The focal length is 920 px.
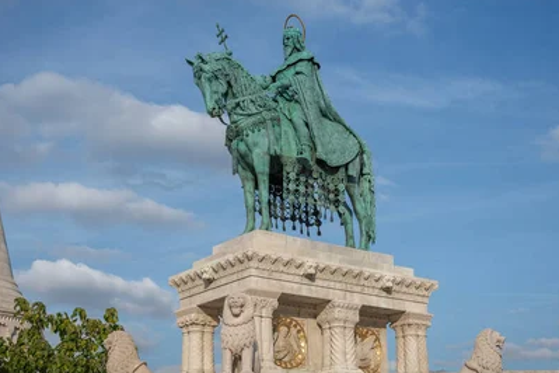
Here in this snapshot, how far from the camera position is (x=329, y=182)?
1878cm

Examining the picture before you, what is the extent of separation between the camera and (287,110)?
1866 cm

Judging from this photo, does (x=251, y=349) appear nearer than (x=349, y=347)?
Yes

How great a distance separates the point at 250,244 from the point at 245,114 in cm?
277

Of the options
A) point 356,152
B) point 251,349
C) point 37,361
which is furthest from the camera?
point 37,361

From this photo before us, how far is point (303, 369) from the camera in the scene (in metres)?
16.8

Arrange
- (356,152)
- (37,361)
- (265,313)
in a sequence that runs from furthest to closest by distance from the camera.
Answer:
1. (37,361)
2. (356,152)
3. (265,313)

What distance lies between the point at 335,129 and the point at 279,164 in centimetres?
158

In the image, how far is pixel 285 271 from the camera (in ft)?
54.5

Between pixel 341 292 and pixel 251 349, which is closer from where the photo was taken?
pixel 251 349

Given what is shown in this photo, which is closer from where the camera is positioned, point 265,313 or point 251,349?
point 251,349

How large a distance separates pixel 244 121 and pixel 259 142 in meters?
0.52

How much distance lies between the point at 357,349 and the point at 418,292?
5.81 feet

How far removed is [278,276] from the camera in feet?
54.1

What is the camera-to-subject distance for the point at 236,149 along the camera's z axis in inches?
712

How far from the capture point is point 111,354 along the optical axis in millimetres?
16746

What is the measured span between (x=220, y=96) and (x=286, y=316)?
4474 mm

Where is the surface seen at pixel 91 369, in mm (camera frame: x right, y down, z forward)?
(-5343, 5203, 26107)

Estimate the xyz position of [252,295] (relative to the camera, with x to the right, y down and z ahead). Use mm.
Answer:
(-467, 1904, 16092)

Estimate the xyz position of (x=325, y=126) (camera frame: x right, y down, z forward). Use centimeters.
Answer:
(95, -122, 1887)

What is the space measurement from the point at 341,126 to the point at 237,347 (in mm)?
7029

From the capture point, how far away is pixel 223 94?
1809 cm

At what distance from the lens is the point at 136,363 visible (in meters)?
16.6
